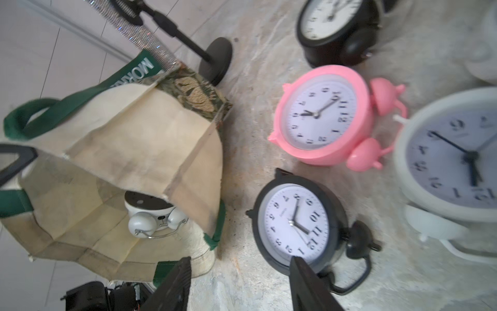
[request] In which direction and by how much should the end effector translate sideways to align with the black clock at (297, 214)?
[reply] Right by 60 mm
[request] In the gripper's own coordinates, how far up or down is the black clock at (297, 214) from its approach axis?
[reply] Down by 45 mm
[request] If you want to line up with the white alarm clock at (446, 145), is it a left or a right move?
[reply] Right
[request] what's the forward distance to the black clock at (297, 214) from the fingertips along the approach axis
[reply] 86 mm
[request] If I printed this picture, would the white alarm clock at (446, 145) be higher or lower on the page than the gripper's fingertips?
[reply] Higher
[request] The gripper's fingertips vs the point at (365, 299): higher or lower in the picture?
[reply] Higher
